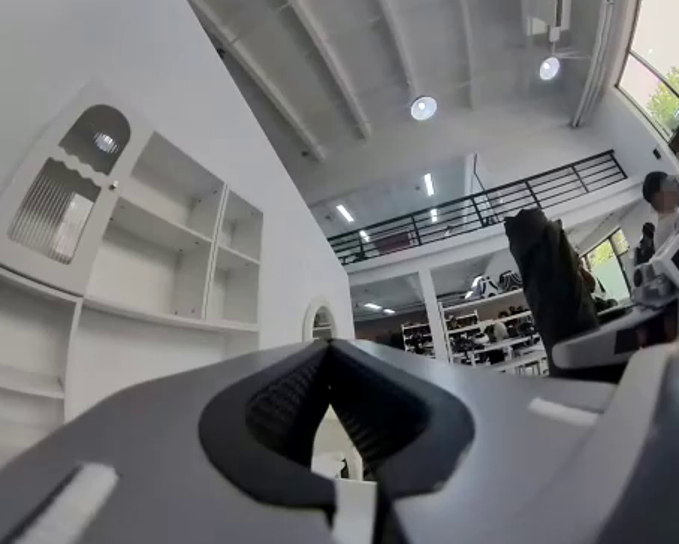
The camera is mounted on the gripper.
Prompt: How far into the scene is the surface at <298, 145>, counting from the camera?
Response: 5.16 m

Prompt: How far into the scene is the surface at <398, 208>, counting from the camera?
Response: 5.98 m

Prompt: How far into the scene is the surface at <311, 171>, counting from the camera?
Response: 5.91 m

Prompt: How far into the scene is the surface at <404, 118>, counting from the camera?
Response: 4.88 m

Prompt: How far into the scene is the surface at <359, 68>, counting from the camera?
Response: 3.63 m

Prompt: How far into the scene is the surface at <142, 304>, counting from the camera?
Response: 0.71 m

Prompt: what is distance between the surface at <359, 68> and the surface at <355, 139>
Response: 1.97 m

